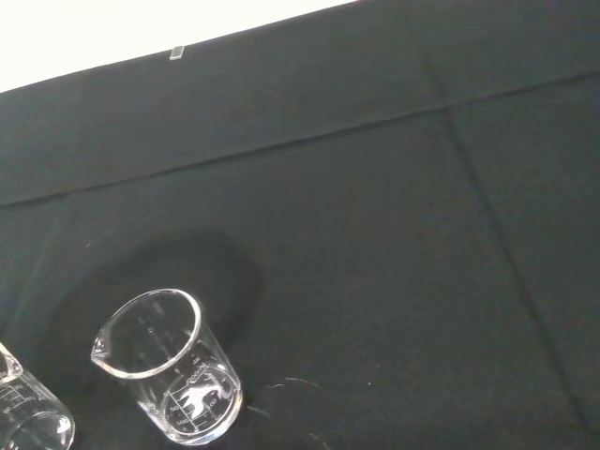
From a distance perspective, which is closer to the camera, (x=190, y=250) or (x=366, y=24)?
(x=190, y=250)

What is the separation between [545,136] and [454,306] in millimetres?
217

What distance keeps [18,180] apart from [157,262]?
288mm

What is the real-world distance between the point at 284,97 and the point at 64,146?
297mm

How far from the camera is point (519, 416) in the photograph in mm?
364

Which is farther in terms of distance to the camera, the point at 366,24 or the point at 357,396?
the point at 366,24

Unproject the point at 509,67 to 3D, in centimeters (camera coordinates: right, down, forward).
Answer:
(23.0, -17.6, 64.1)

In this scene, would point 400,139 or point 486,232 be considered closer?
point 486,232

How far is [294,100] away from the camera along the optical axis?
699 mm

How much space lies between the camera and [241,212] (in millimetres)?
572

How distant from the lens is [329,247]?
0.508 meters

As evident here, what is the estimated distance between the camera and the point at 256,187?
59.5cm

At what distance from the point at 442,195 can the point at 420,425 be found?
221mm

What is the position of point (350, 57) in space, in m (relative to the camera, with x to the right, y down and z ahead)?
(0.062, -0.218, 0.741)

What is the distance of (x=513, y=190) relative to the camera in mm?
506

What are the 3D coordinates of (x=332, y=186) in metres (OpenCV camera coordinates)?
(0.030, -0.040, 0.567)

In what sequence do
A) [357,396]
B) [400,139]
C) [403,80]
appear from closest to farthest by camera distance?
[357,396]
[400,139]
[403,80]

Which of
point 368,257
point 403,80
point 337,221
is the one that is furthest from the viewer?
point 403,80

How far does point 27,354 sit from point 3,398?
134 millimetres

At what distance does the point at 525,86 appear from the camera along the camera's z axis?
610 millimetres

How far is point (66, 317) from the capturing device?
0.526 meters

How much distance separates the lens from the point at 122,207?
62.6cm

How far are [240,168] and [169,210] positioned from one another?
8.9 centimetres
